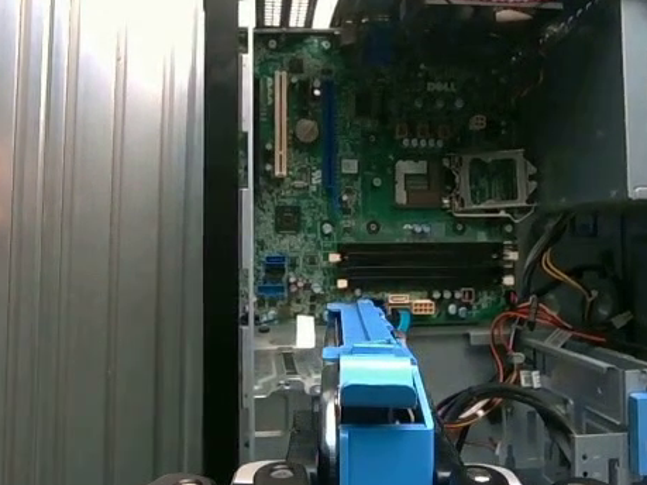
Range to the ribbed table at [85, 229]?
0.461 m
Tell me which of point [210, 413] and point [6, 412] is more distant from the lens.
point [6, 412]
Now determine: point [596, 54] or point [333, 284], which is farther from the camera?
point [333, 284]
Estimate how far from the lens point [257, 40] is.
0.458 m
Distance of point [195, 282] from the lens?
0.470 m
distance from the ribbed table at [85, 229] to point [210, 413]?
0.236 m
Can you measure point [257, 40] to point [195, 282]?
0.209 m
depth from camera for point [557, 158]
0.425 m
